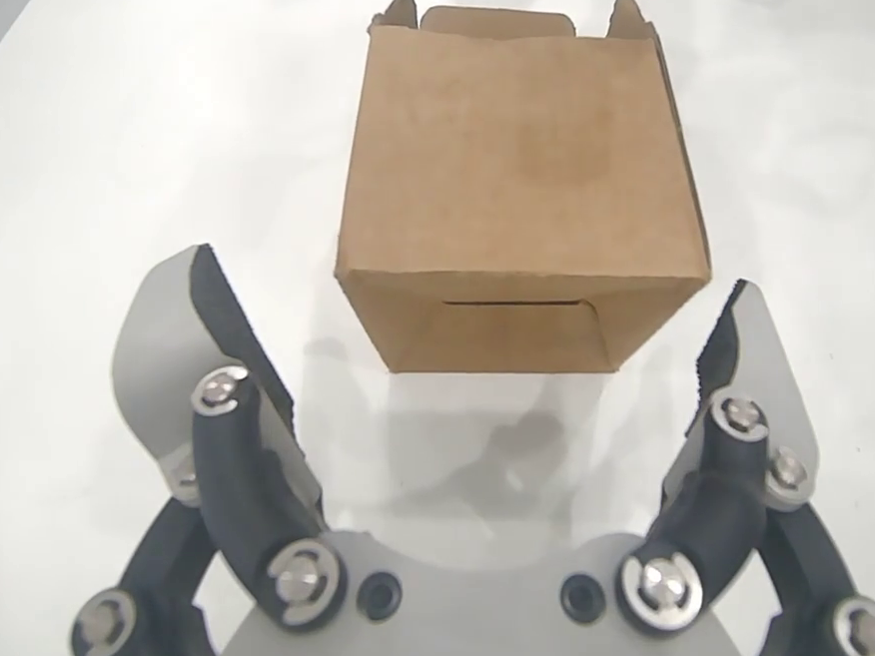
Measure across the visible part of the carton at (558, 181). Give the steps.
Real span ≈ 7.8 cm
Opposite edges: (347, 181), (694, 182)
Span in the image = √((694 − 347)² + (182 − 181)²) = 347 px
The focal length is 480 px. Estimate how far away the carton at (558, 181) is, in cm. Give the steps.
Depth = focal length × real span ÷ span in the image = 480 × 7.8 ÷ 347 = 10.8 cm
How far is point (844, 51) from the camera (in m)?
0.262
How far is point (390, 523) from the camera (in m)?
0.144
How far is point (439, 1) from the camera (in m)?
0.266
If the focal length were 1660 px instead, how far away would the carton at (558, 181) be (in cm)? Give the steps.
Depth = focal length × real span ÷ span in the image = 1660 × 7.8 ÷ 347 = 37.3 cm
